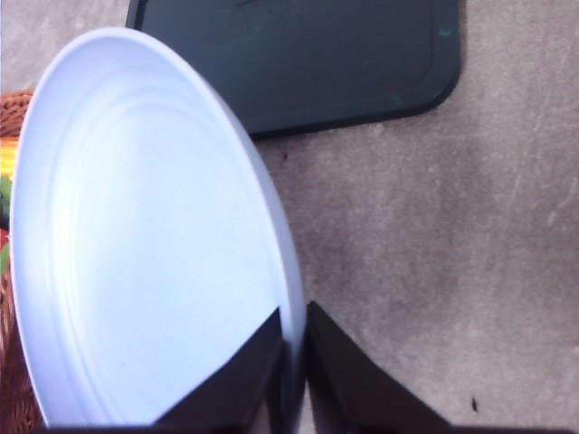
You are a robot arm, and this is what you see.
**Question:** How far into the scene is the plate at pixel (136, 235), counting from the camera?
**Answer:** 184 mm

**Question:** What's the camera depth reading for point (483, 366)?
**Answer:** 180 mm

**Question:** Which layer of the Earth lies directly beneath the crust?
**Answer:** The mantle

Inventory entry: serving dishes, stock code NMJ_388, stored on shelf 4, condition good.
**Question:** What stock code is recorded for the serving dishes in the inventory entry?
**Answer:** The recorded stock code is NMJ_388.

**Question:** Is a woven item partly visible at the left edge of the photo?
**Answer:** Yes, a woven item is partly visible there.

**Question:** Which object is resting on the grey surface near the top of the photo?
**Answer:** A dark, flat, tray-like object with rounded corners is resting on the grey surface.

**Question:** Relative to the camera, is point (139, 243) nearer than point (429, 56)? Reply YES or NO.
**Answer:** YES

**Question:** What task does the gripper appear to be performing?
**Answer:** The gripper appears to be holding and moving a white plate.

